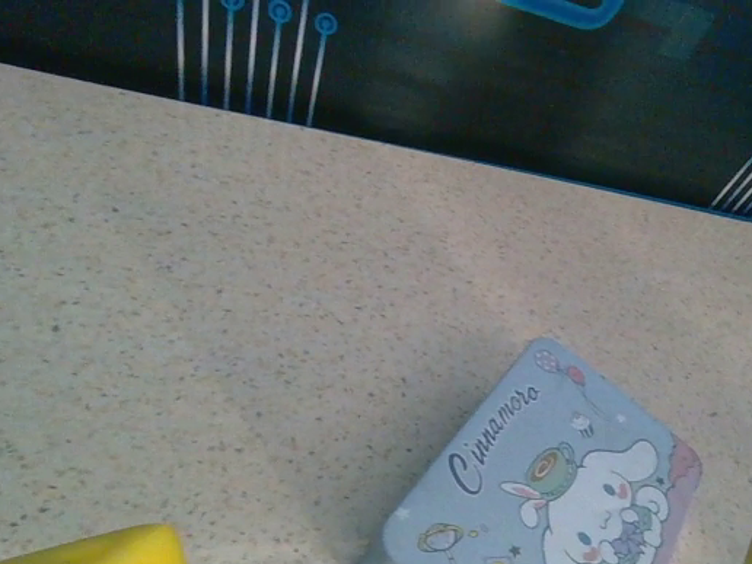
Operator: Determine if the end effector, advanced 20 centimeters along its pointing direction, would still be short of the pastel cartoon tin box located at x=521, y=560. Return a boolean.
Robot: False
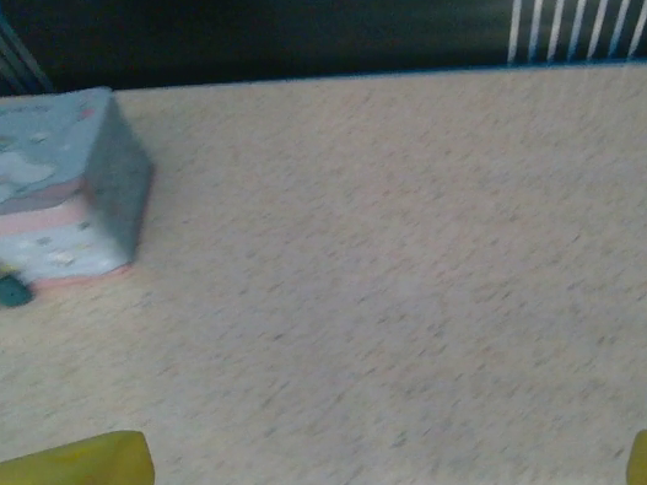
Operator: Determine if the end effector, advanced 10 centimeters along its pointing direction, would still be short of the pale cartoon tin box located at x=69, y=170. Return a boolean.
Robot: True
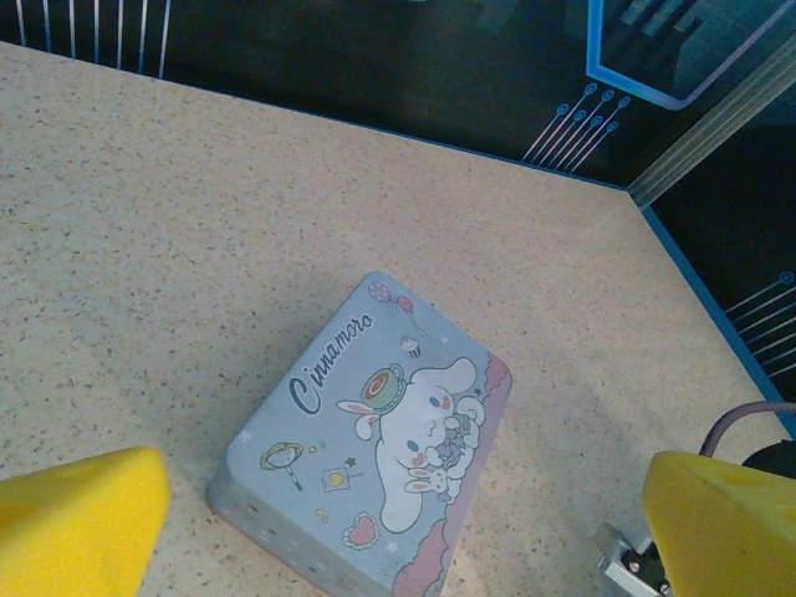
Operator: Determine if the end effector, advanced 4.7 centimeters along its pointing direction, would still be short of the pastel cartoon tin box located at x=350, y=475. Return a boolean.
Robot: True
